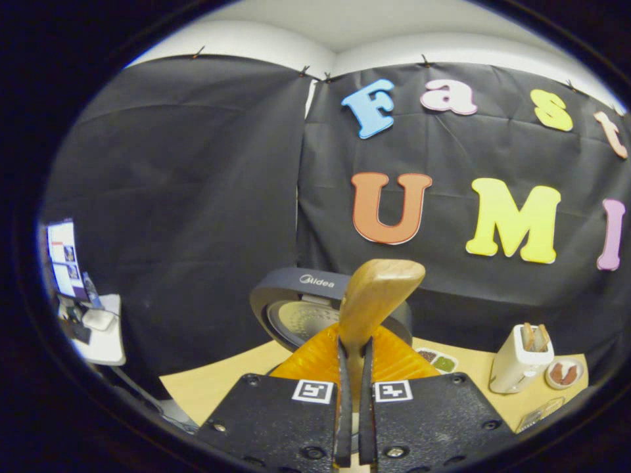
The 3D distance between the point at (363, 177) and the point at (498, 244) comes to 581 mm.
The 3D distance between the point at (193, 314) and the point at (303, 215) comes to 850 mm.
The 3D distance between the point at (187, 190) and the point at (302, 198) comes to 594 mm.
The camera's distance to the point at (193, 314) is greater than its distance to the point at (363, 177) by 157 mm.
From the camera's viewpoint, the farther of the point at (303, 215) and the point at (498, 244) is the point at (303, 215).
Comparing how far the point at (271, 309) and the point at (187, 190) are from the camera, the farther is the point at (187, 190).
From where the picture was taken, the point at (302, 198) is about 904 mm away.
